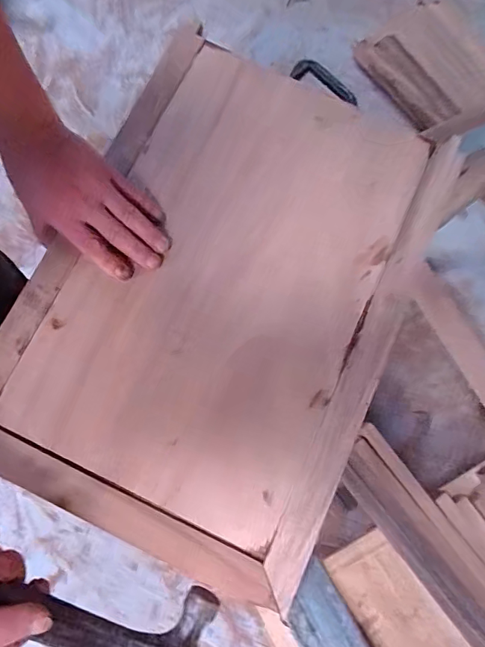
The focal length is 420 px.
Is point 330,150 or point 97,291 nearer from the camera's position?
point 97,291

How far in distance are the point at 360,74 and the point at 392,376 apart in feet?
3.075

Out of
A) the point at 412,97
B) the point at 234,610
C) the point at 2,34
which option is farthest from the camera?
the point at 412,97

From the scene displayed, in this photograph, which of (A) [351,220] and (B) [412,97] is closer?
(A) [351,220]

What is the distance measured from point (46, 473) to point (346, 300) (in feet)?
1.067

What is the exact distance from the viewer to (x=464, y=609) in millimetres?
860

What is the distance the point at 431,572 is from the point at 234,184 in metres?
0.872

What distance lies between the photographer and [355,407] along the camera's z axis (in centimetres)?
40.6

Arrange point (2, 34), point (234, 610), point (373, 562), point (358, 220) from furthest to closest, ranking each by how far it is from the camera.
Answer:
point (234, 610) > point (373, 562) > point (358, 220) > point (2, 34)

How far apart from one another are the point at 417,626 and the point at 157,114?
40.28 inches

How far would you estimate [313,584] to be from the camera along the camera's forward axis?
391 millimetres

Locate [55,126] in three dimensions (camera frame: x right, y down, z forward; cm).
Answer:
(-16.5, -17.2, 36.5)

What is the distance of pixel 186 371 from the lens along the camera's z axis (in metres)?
0.402

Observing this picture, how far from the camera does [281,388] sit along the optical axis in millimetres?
405

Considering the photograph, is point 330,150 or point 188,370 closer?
point 188,370

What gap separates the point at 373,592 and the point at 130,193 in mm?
908

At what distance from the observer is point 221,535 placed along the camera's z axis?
0.367m

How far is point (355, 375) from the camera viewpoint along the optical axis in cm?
41.5

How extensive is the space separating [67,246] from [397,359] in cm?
101.3

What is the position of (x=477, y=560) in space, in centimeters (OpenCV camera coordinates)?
(46.7, 47.7, 87.4)

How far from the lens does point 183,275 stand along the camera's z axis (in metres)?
0.419

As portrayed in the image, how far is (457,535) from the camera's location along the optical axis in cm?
88.4

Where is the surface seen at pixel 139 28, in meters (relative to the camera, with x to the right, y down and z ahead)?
(-0.322, -0.908, 1.319)
